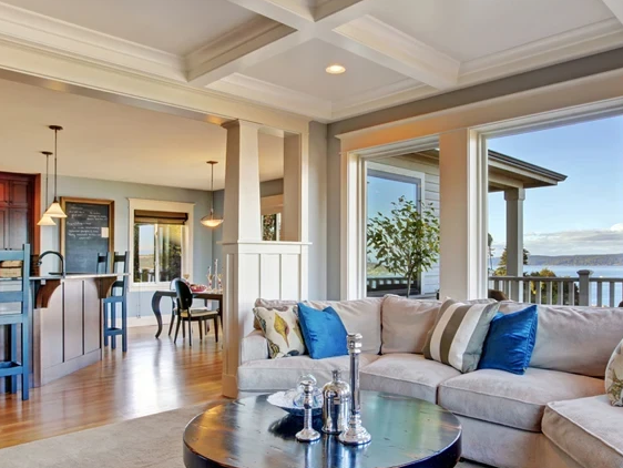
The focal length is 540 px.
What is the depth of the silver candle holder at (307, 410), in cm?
215.8
